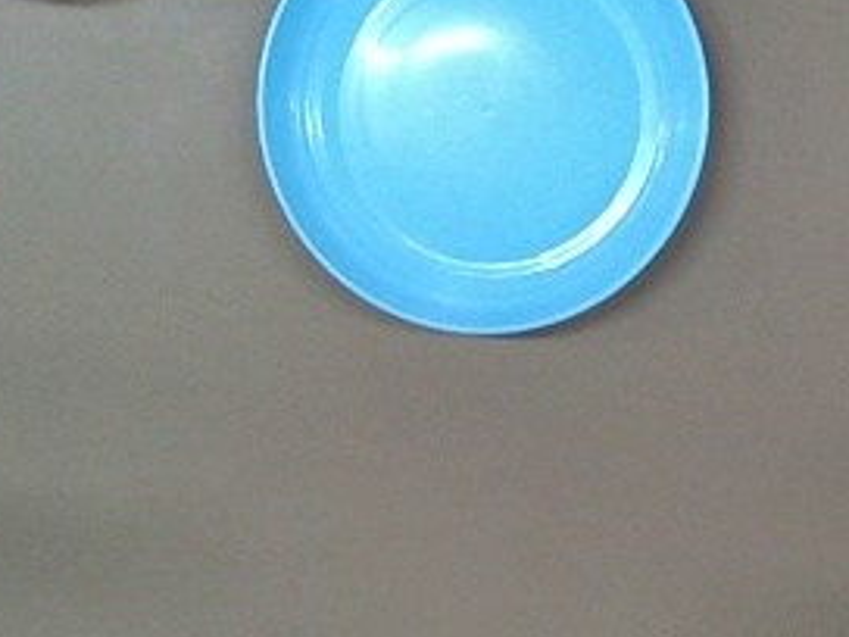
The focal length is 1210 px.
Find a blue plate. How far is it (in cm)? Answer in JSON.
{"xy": [482, 107], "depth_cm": 54.6}
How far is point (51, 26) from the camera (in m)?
0.557
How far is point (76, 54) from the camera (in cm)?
55.8
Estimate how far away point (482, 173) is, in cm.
55.0
